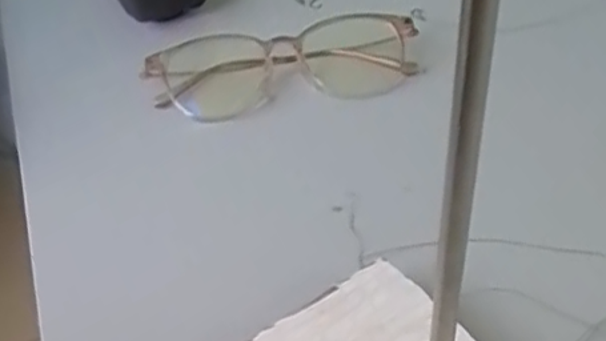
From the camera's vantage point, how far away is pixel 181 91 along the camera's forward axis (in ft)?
1.198

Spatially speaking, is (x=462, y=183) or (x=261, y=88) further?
(x=261, y=88)

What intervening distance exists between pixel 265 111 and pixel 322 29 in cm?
5.0

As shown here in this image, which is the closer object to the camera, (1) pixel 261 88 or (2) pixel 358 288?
(2) pixel 358 288

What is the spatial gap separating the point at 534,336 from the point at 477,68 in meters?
0.147

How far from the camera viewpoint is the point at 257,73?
0.367 metres

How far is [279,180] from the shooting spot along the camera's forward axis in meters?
0.395

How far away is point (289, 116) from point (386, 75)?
0.051m

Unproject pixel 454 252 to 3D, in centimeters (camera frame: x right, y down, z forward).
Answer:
(3.3, 1.8, 16.0)

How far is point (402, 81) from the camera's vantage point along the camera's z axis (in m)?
0.366

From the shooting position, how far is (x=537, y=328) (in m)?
0.247

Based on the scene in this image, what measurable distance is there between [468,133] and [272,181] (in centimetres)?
26.4

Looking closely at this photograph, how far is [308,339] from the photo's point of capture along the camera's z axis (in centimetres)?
23.5

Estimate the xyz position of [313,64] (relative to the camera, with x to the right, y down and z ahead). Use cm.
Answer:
(0.5, -5.3, 37.1)

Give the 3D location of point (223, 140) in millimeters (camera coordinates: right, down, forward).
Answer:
(-39, -15, 366)

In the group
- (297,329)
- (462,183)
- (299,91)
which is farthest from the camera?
(299,91)

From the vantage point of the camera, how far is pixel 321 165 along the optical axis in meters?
0.397

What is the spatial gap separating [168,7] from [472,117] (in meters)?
0.291

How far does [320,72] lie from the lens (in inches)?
14.47

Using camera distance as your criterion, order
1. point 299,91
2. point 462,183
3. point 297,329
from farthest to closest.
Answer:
1. point 299,91
2. point 297,329
3. point 462,183

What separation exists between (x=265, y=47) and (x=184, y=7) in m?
0.071

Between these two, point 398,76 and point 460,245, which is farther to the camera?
point 398,76

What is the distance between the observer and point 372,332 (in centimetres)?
23.7
